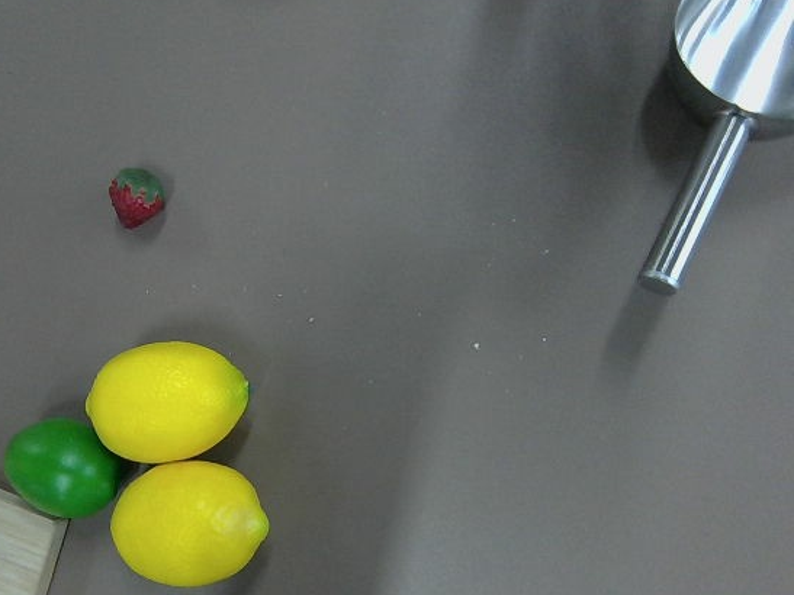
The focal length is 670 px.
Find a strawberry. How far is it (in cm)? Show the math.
Pixel: (137, 196)
Edges: (125, 168), (147, 218)
Apparent size = sqrt((147 - 125)^2 + (218 - 168)^2) = 55 px
Actual size: about 3.2 cm
Distance = focal length * actual size / apparent size = 670 * 3.2 / 55 = 39.0 cm
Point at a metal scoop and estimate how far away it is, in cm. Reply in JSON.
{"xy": [730, 66], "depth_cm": 34.4}
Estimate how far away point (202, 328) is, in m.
0.41
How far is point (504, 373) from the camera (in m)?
0.38
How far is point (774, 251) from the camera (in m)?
0.36
